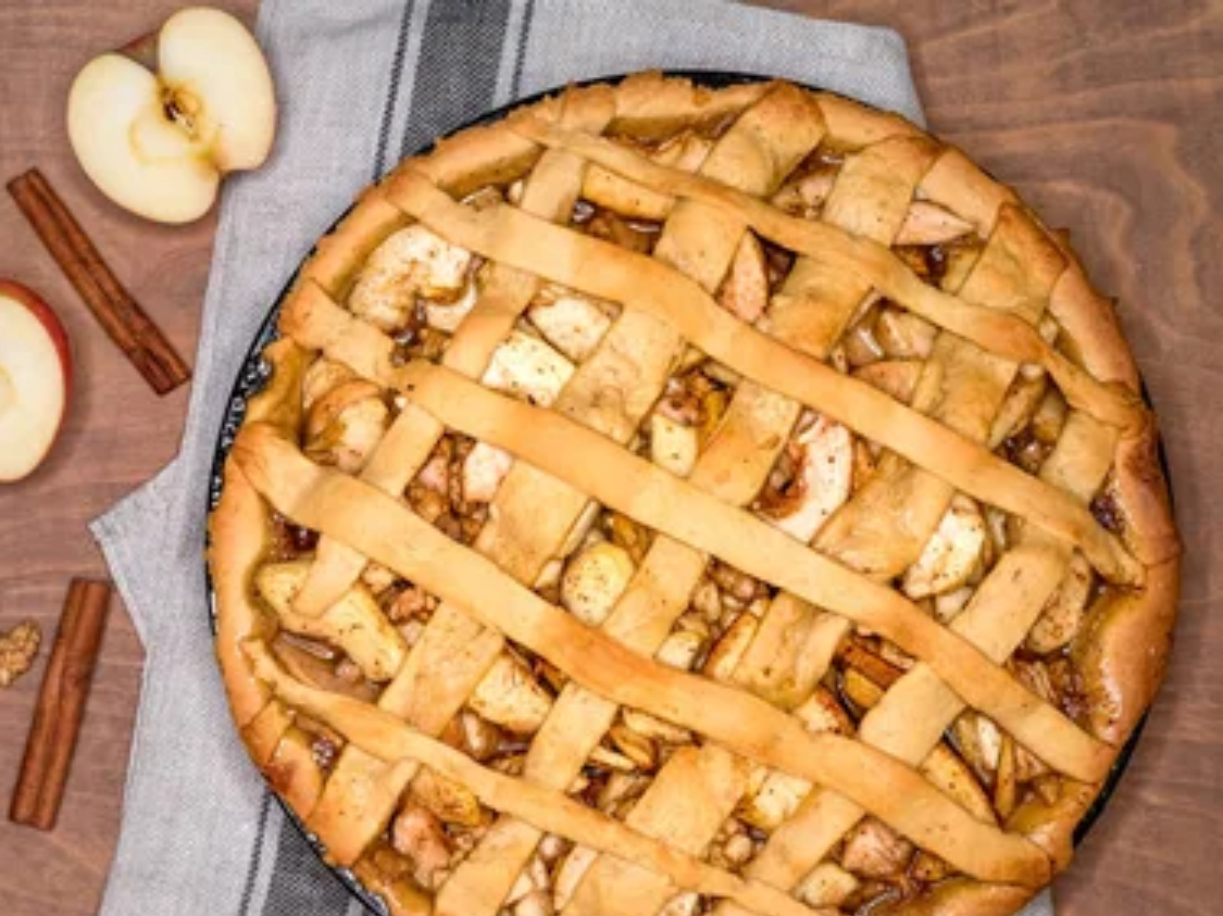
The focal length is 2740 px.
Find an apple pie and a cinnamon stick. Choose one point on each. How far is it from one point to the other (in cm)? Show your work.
Apple pie: pixel (693, 552), depth: about 80.7 cm
Cinnamon stick: pixel (60, 709), depth: about 92.0 cm
Difference in the image plane: about 20.0 cm
Depth difference = 92.0 - 80.7 = 11.3 cm
Distance = sqrt(difference in the image plane^2 + depth difference^2) = sqrt(20.0^2 + 11.3^2) = 23.0 cm
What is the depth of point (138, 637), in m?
0.924
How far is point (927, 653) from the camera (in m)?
0.804
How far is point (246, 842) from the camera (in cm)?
91.1
